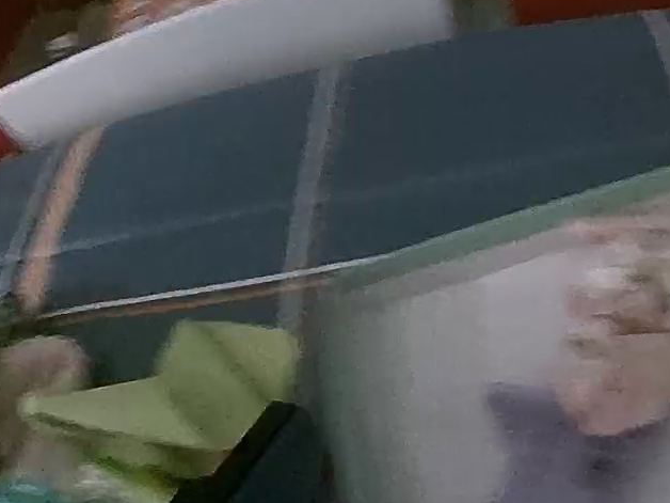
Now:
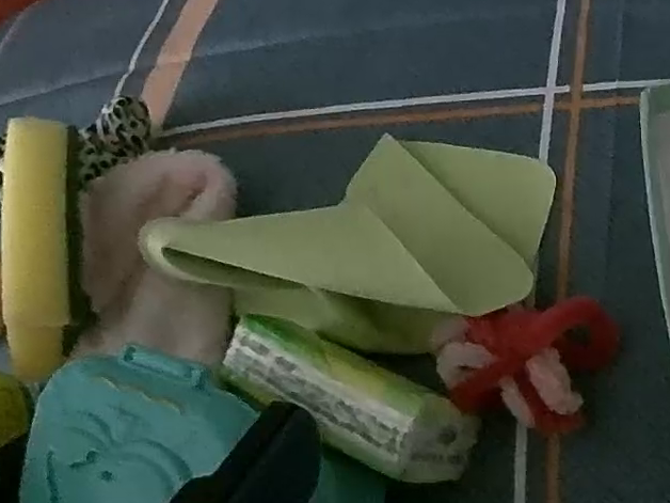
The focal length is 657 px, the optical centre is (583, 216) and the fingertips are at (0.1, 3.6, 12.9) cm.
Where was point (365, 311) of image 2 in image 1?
[171, 452]
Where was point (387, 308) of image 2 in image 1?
[185, 449]
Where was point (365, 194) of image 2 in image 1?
[170, 366]
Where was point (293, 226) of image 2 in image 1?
[109, 398]
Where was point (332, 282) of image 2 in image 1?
[137, 434]
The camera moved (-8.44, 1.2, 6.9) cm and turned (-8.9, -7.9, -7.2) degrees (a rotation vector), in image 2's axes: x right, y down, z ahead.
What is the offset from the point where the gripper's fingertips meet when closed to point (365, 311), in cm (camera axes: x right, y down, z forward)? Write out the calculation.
In image 1: (171, 452)
Lens distortion: too large to triangulate
Depth by eye ~ 19.5 cm
Right of the camera ~ -6.8 cm
Down from the camera ~ 3.0 cm
From the fingertips = (right, down, depth) - fingertips = (-6.8, 3.0, 19.5) - (0.1, 3.6, 12.9) = (-6.9, -0.6, 6.6) cm
Would closing now pinch that exact spot? no
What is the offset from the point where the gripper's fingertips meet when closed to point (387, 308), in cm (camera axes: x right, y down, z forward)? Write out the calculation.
In image 1: (185, 449)
Lens distortion: too large to triangulate
Depth by eye ~ 19.7 cm
Right of the camera ~ -6.1 cm
Down from the camera ~ 2.9 cm
From the fingertips = (right, down, depth) - fingertips = (-6.1, 2.9, 19.7) - (0.1, 3.6, 12.9) = (-6.2, -0.7, 6.8) cm
Would closing now pinch that exact spot? no
